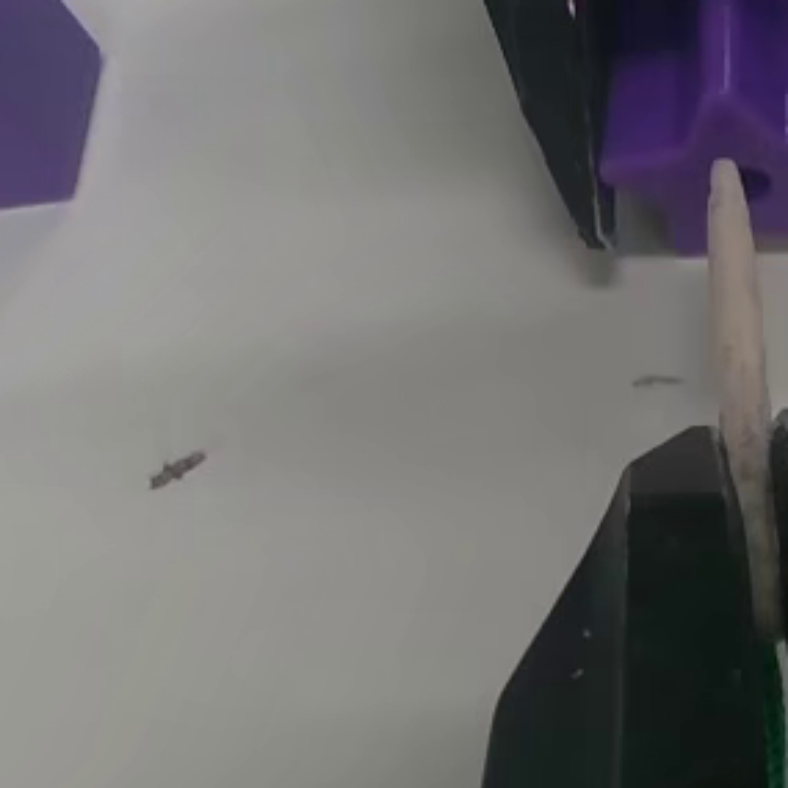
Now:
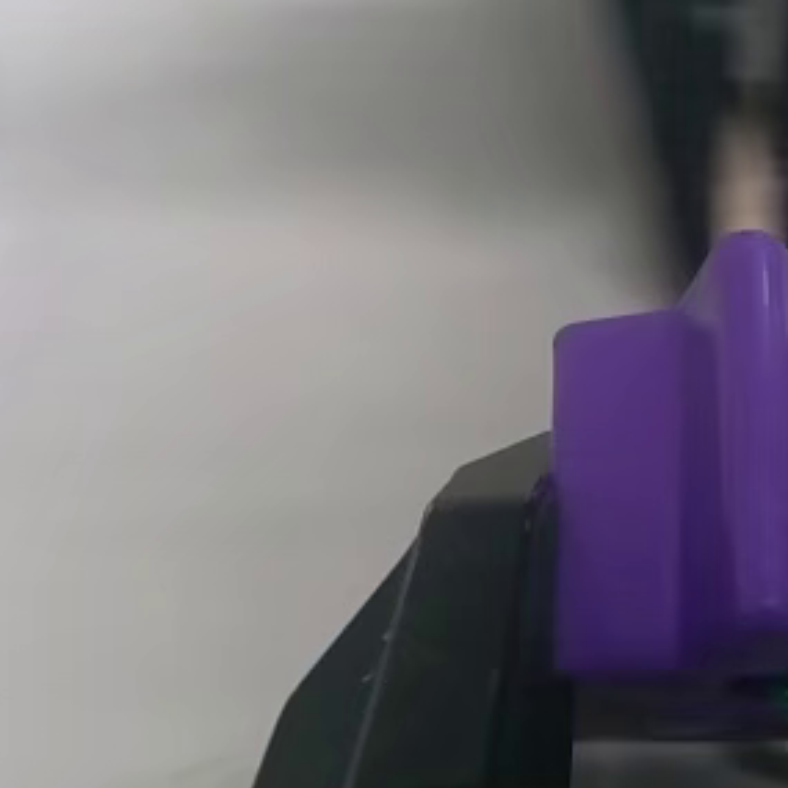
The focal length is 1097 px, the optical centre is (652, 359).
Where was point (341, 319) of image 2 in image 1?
[378, 100]
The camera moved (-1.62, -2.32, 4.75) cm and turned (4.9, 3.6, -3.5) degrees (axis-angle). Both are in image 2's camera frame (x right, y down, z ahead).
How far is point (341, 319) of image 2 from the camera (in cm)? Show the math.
Match in image 1: (378, 100)
Lens distortion: small
With the camera's turn undone = (378, 100) rotated by (-4.9, -3.6, 3.5) degrees = (323, 175)
Shift in y = 175 - 319 = -144 px
Pixels from centre = 175 - 359 = -184 px
Depth = (focal length * move down - pixels from centre * move ahead) / shift = (1097 * (-2.32) - (-184) * 4.75) / (-144) = (-2545.04 - (-874)) / (-144) = -1671.04 / (-144) = 11.6 cm
